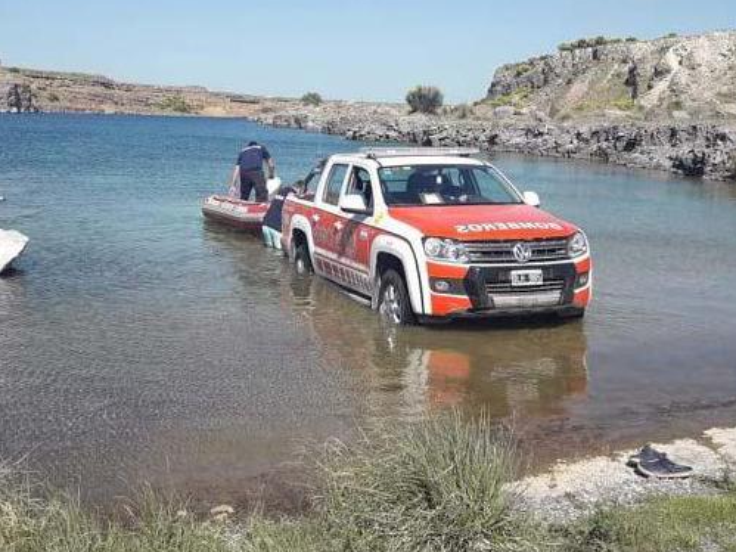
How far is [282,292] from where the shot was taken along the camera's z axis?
12552 mm

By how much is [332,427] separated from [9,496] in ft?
8.94

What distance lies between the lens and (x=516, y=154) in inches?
1993

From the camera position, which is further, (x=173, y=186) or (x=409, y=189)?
(x=173, y=186)

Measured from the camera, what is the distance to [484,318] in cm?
1010

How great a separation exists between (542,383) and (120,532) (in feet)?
15.1

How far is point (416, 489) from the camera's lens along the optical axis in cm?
487

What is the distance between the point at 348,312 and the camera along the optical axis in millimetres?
11303

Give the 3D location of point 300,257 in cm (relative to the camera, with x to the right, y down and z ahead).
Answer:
(-100, -27, 1355)

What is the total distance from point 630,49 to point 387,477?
7369 cm

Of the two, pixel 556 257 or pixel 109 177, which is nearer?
pixel 556 257

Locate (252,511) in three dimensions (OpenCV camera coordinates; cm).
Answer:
(-70, 142, 559)

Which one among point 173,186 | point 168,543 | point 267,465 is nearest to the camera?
point 168,543

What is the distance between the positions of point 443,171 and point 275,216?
544cm

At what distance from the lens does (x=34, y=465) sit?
6.34m

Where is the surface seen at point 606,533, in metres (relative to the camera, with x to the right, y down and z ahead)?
(1.25, 1.34, 4.87)

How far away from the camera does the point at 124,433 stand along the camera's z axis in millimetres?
7008

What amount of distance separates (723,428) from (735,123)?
41.7m

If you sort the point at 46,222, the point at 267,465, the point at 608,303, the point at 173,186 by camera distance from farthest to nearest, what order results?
the point at 173,186
the point at 46,222
the point at 608,303
the point at 267,465

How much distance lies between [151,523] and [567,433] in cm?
355

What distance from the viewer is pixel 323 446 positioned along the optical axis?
6.04 meters

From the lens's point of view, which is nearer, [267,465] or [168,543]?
[168,543]

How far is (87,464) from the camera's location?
21.0 feet
